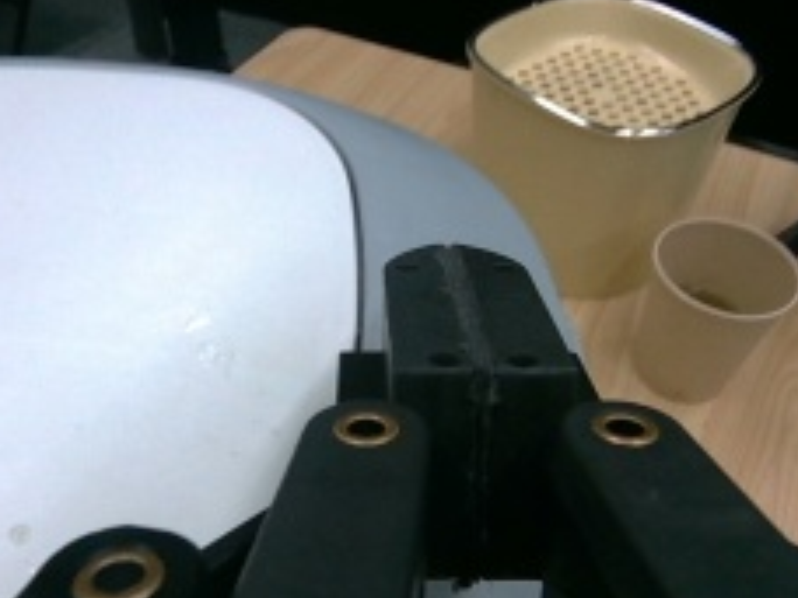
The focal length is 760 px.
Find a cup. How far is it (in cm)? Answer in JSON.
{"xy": [708, 333], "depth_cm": 37.6}
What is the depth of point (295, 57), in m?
0.670
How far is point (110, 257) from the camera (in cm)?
12.8
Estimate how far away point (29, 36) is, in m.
1.953
